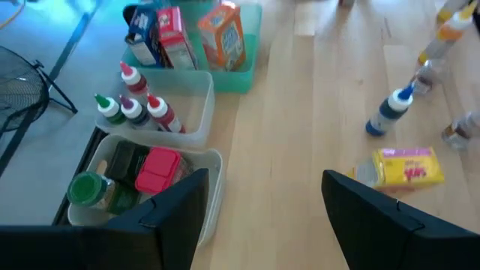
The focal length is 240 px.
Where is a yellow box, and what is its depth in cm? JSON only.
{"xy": [400, 171], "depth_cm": 26.6}
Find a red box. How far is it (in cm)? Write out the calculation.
Pixel: (174, 40)
Edge pixels: (162, 44), (187, 36)
Span in the image = √((187 − 162)² + (44 − 36)²) = 26 px
Real span ≈ 4.4 cm
Depth = focal length × real span / span in the image = 240 × 4.4 / 26 = 40.6 cm
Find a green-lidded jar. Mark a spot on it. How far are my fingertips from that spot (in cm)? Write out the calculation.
Where the fingertips would meet: pixel (264, 179), depth ≈ 11.0 cm
Green-lidded jar: pixel (95, 192), depth ≈ 30.3 cm
Ahead = object depth − fingertip depth = 30.3 − 11.0 = 19.3 cm
Right of the fingertips ≈ -19.5 cm
Down from the fingertips ≈ 5.0 cm
Distance = √(ahead² + right² + down²) = √(19.3² + (-19.5)² + 5.0²) = 27.9 cm
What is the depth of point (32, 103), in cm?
145.1
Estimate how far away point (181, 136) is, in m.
0.381
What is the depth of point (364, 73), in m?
0.480
